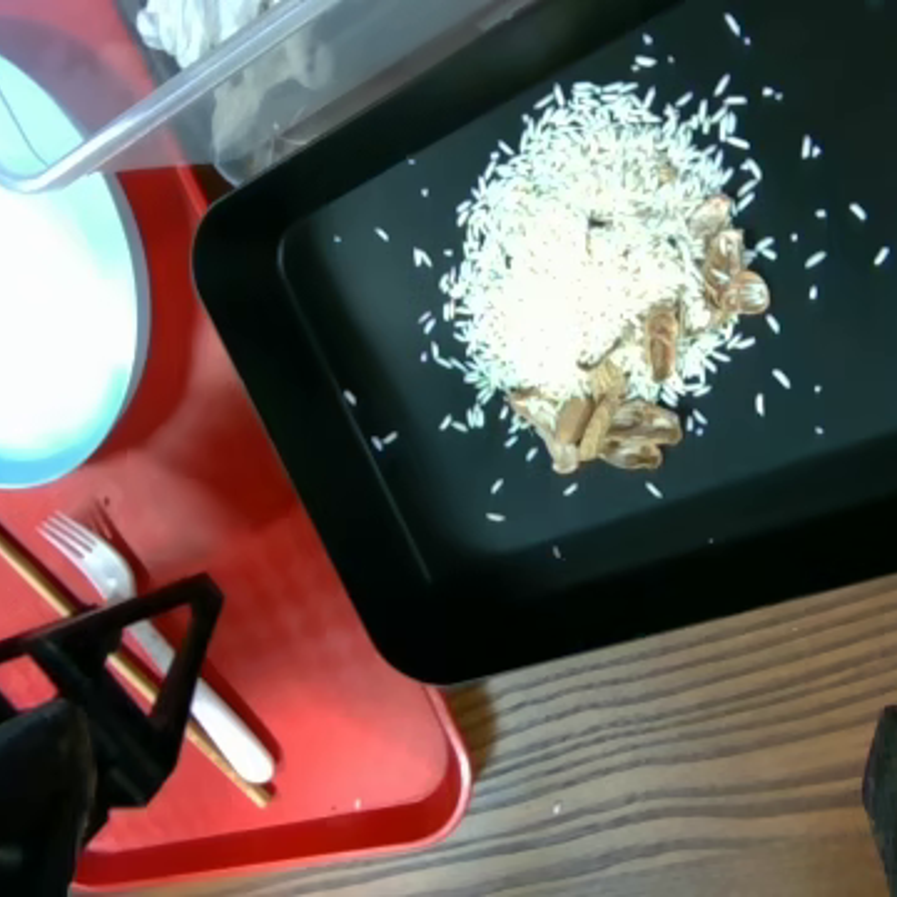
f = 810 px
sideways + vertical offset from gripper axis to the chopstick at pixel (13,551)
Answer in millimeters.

To center the chopstick at pixel (13,551) on the tool axis, the gripper moves 230 millimeters to the left and 139 millimeters down.

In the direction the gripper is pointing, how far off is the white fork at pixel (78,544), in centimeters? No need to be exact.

The white fork at pixel (78,544) is 25 centimeters ahead.

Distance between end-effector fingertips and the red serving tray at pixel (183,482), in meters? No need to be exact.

The red serving tray at pixel (183,482) is 0.29 meters away.

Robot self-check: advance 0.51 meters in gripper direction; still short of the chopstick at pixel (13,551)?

no

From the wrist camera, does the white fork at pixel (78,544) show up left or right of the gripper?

I'd say left.

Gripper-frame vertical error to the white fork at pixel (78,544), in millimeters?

For the arm to point straight at the white fork at pixel (78,544), its up/down shift in the gripper frame is 126 millimeters down.

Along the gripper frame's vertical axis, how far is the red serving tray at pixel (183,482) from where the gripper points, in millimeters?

The TCP, moving up or down in the end effector's frame to center on the red serving tray at pixel (183,482), needs to go 89 millimeters down.

